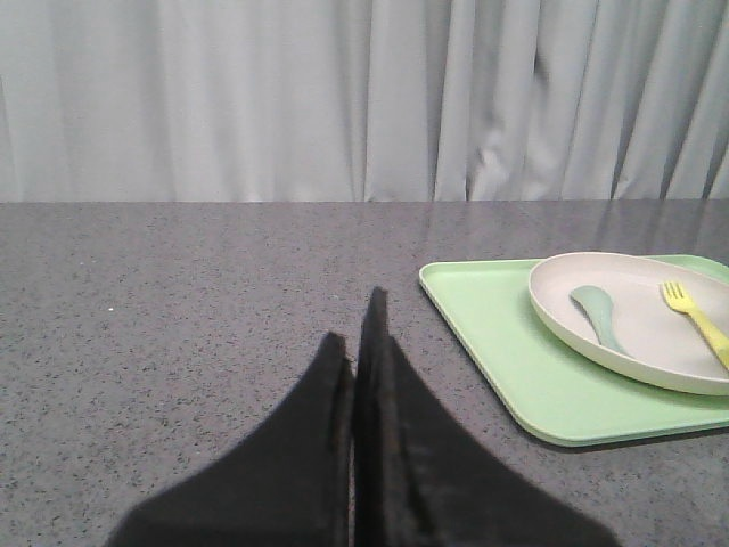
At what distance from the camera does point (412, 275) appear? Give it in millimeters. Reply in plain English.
The camera is separated from point (412, 275) by 601 mm.
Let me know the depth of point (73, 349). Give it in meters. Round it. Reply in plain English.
The distance between the lens and point (73, 349) is 0.43 m.
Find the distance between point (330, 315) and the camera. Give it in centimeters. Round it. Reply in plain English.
Along the camera's viewing axis, point (330, 315) is 51 cm out.
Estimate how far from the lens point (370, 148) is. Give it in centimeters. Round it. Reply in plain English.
In this image, the depth of point (370, 148) is roughly 78 cm.
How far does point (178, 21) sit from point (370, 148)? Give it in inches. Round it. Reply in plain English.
The Euclidean distance from point (370, 148) to point (178, 21) measures 11 in.
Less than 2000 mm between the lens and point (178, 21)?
Yes.
